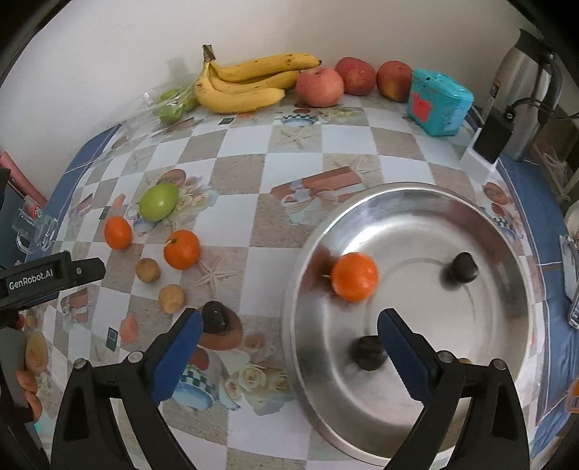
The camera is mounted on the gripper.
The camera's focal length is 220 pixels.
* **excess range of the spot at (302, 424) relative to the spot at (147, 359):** 6.9 cm
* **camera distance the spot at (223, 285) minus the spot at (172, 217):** -4.3 cm
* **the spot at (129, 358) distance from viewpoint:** 6.1 cm
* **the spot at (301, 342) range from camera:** 13.9 cm
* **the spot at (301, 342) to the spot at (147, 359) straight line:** 9.9 cm
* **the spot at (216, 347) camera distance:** 16.7 cm
